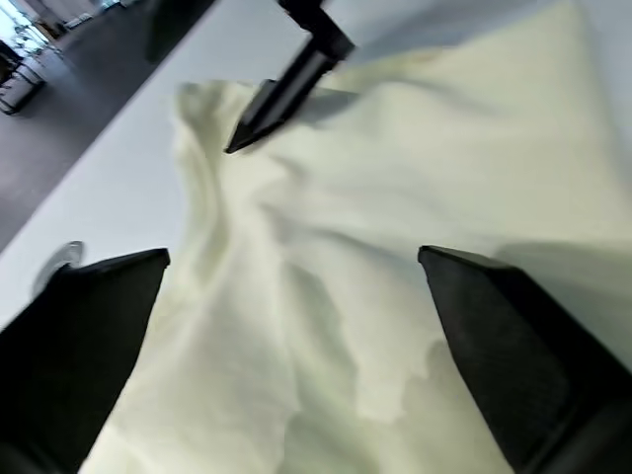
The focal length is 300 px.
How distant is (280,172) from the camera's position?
21.4 centimetres

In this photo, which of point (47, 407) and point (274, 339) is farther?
point (274, 339)

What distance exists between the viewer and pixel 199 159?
27.2 cm

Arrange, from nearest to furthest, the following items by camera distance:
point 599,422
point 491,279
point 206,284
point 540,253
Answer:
point 599,422
point 491,279
point 540,253
point 206,284

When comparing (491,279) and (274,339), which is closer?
(491,279)

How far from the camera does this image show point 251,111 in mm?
231

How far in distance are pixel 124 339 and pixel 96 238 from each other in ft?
0.90

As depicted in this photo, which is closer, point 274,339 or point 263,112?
point 274,339

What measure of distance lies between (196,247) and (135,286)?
0.454ft

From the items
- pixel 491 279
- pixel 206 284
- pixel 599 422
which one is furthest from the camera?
pixel 206 284

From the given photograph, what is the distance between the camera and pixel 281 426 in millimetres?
124

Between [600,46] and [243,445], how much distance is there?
0.27 meters

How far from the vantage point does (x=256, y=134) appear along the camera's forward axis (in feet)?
0.78

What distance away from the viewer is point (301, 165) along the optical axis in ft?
0.69

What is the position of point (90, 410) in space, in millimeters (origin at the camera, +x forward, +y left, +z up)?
(65, 50, -35)

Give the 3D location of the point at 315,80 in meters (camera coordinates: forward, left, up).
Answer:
(0.210, 0.002, 0.120)

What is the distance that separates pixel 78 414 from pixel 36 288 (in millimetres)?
332

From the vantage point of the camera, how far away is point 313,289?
0.492ft

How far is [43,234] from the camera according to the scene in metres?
0.34

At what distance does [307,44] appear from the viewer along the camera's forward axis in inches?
7.79

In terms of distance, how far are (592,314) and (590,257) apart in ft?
0.07

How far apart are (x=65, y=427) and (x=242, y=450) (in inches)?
3.36

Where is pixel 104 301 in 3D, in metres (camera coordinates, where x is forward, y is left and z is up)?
(0.069, 0.049, -0.012)
